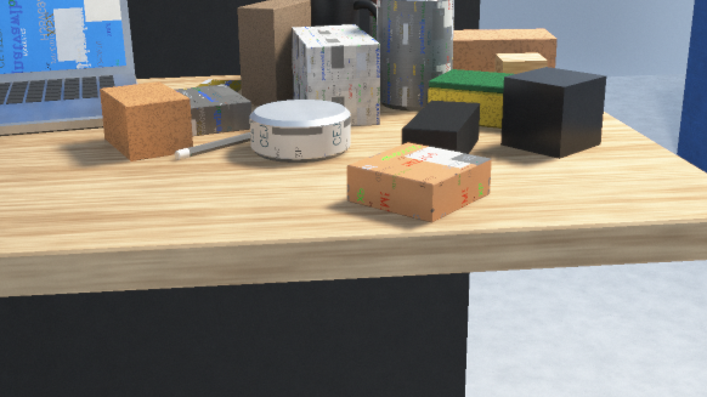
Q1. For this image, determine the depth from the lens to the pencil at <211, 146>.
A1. 76.6cm or so.

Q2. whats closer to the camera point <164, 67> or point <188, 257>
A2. Pretty sure it's point <188, 257>.

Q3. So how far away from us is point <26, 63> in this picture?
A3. Roughly 101.5cm from the viewpoint.

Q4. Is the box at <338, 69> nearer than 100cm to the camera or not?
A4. yes

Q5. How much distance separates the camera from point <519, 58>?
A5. I'd say 91.8cm.

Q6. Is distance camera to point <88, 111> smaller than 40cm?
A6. no

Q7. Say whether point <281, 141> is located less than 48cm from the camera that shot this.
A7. no

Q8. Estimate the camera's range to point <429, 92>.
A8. Its depth is about 85.0cm.

